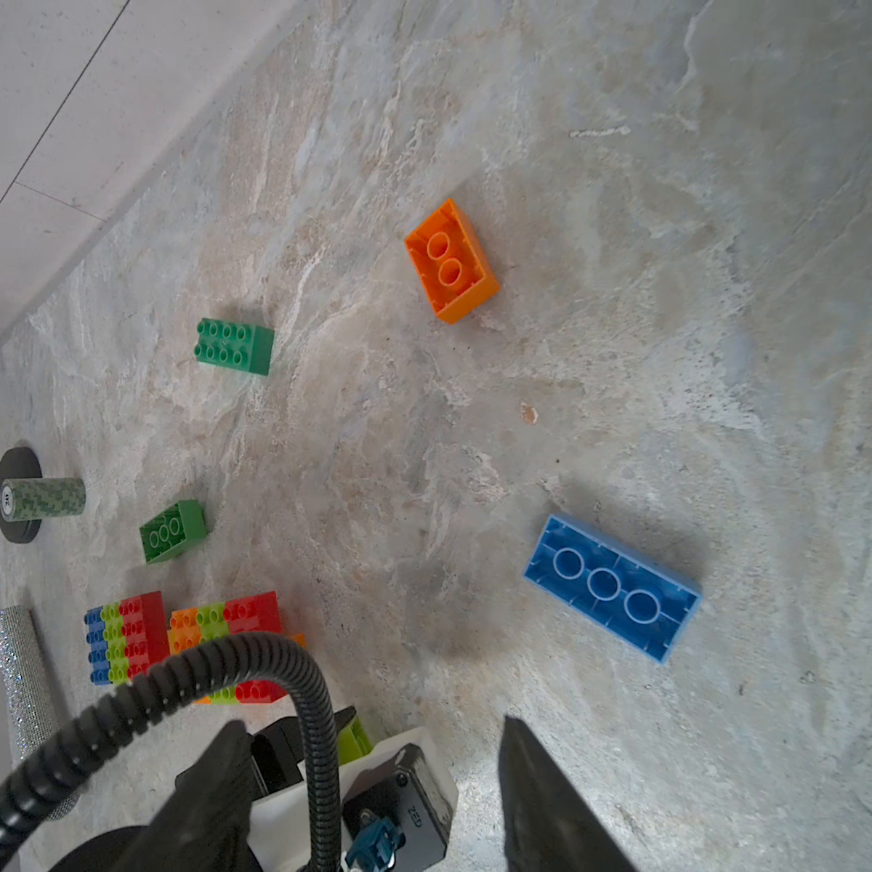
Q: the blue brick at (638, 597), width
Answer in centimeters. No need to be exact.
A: My estimate is 3 cm.
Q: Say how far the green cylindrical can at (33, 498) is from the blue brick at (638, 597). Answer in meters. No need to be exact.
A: Straight line: 0.55 m.
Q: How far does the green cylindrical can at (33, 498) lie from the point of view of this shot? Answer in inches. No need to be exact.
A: 20 in.
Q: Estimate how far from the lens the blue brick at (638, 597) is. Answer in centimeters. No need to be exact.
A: Around 21 cm.
